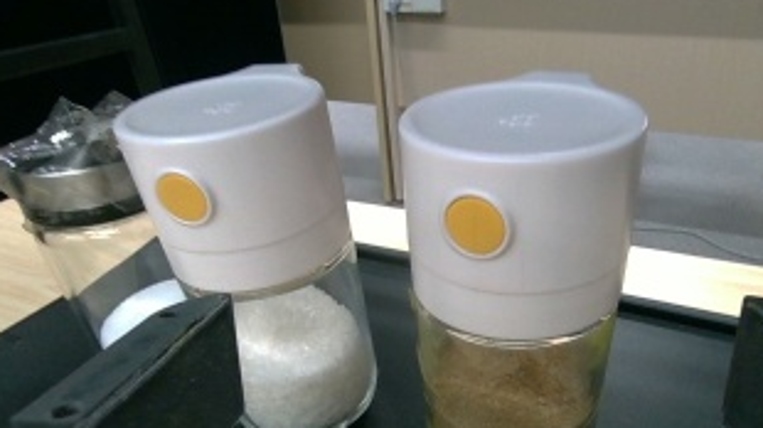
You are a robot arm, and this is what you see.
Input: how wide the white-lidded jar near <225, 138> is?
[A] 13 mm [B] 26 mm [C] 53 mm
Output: [C] 53 mm
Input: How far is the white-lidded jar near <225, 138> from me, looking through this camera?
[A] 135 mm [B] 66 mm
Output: [A] 135 mm
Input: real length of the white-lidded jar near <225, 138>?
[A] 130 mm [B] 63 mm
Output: [A] 130 mm
